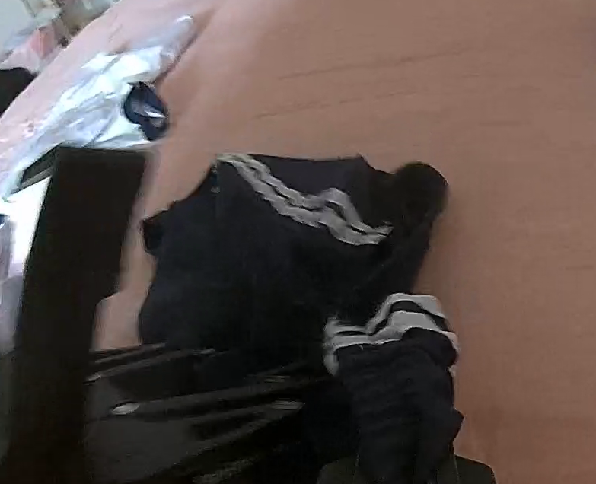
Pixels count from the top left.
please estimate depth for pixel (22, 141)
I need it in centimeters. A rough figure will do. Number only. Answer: 77
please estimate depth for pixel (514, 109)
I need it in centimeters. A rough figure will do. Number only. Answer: 31
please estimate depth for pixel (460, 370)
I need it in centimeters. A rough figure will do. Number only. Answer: 21
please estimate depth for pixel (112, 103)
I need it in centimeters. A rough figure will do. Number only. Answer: 59
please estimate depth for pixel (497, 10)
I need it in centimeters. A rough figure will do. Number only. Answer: 42
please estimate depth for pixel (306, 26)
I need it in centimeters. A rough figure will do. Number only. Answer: 54
